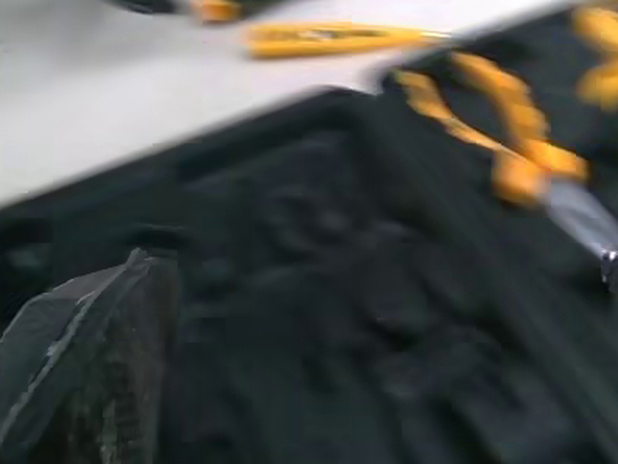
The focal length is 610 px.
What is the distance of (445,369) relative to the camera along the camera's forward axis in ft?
0.700

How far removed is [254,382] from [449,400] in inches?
2.68

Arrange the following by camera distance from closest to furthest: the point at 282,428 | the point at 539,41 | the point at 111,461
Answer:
the point at 111,461
the point at 282,428
the point at 539,41

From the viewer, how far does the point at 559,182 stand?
24.6cm

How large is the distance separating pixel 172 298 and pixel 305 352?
0.130 metres

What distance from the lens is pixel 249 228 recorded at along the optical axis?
0.878 ft

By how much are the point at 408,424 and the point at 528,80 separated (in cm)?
17.8

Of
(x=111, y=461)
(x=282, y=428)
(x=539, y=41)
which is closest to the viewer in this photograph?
(x=111, y=461)

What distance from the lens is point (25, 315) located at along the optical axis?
0.230ft

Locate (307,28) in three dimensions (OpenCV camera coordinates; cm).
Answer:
(-0.1, -12.0, 36.1)

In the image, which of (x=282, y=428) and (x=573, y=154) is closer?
(x=282, y=428)

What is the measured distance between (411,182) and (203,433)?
127 mm

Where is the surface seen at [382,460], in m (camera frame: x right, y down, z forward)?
(0.023, 0.073, 0.196)

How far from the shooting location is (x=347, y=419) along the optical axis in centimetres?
20.5

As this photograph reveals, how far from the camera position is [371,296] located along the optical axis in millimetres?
233

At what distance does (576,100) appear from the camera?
27.7cm

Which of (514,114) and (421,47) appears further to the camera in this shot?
(421,47)

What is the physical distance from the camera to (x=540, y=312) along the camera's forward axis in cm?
21.0

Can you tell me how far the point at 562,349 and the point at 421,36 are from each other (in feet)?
0.726

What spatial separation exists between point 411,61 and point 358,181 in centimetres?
7.9

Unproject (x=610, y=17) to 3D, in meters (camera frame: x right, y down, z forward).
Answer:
(0.154, -0.109, 0.299)

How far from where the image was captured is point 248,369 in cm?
22.3

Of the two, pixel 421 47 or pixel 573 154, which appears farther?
pixel 421 47
